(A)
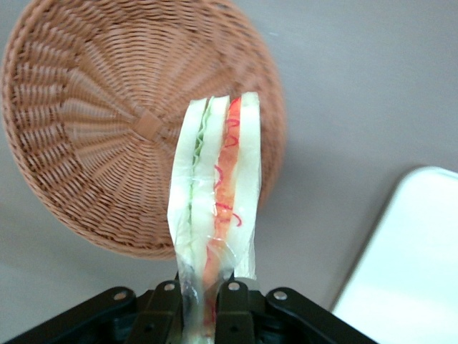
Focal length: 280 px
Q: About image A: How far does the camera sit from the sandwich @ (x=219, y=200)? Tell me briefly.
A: Approximately 0.141 m.
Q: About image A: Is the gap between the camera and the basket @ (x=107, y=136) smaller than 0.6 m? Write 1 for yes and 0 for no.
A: 1
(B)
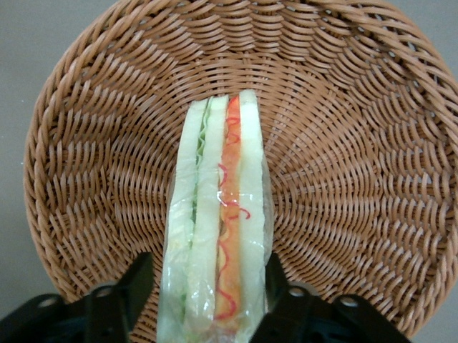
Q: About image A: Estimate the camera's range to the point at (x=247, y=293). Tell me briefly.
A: Roughly 0.113 m.
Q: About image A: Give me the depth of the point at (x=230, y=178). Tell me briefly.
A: About 0.146 m from the camera.
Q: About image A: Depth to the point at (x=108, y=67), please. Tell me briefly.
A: 0.303 m or so.
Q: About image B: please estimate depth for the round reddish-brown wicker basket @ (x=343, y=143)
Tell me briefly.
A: The depth is 0.205 m.
